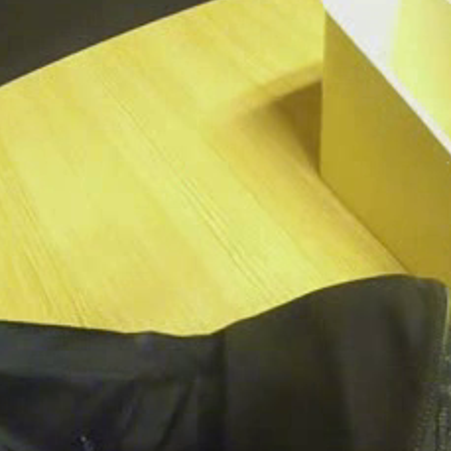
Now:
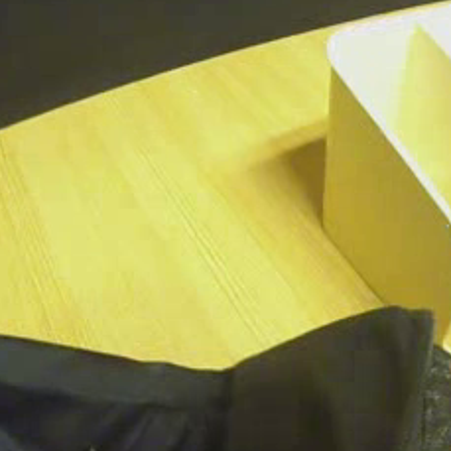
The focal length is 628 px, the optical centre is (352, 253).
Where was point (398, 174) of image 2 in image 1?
[403, 119]
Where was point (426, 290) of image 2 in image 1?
[434, 235]
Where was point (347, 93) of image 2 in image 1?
[344, 39]
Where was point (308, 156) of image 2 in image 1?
[300, 102]
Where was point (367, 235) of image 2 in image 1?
[368, 181]
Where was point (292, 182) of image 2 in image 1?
[284, 129]
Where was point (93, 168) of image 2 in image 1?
[76, 131]
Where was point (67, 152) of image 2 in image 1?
[48, 117]
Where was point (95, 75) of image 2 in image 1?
[71, 36]
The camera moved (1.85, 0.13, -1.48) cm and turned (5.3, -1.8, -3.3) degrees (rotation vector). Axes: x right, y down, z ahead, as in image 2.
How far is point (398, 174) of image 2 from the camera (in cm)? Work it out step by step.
In image 1: (403, 119)
Lens distortion: too large to triangulate
Estimated depth ≈ 39.7 cm
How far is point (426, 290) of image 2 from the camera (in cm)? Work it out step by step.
In image 1: (434, 235)
Lens distortion: too large to triangulate
Estimated depth ≈ 43.6 cm
